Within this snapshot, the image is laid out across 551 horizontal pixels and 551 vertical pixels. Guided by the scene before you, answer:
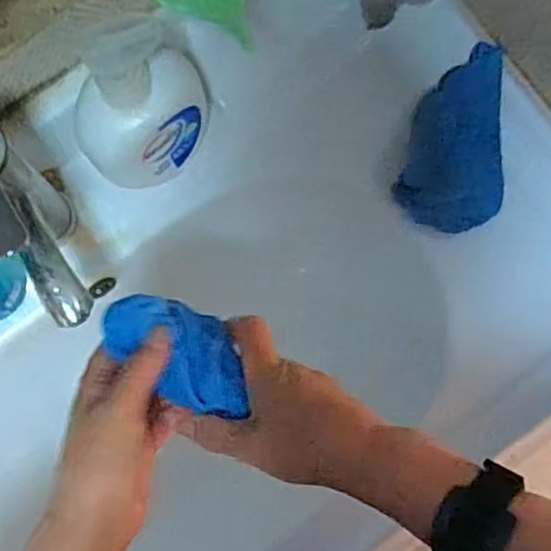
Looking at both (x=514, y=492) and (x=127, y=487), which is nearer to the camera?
(x=514, y=492)

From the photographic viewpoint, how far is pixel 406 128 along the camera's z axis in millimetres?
637

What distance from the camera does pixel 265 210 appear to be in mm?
647

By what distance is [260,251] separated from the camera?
0.645 meters

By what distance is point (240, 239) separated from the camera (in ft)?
2.114

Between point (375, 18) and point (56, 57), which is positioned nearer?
point (56, 57)

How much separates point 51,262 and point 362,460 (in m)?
0.265

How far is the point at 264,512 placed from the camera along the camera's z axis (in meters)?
0.529

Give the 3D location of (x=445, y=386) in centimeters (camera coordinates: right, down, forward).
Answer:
(14.7, 9.6, 59.0)

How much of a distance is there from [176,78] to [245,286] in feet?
0.607

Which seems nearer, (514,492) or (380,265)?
(514,492)

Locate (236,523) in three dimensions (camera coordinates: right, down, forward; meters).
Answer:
(-0.031, 0.196, 0.526)

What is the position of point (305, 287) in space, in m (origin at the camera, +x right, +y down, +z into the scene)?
(0.028, 0.013, 0.640)

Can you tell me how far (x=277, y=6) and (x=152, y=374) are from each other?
0.372m

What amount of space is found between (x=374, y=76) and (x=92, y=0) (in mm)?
241

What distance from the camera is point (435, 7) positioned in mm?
651

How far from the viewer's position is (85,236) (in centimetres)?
62.9

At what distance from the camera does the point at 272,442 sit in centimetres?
38.4

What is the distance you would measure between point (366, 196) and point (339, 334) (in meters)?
0.125

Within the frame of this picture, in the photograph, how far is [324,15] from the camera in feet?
2.150

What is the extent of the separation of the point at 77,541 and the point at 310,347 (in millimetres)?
315

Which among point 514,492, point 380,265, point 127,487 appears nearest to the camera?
point 514,492

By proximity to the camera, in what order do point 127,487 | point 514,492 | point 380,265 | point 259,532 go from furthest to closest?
point 380,265, point 259,532, point 127,487, point 514,492
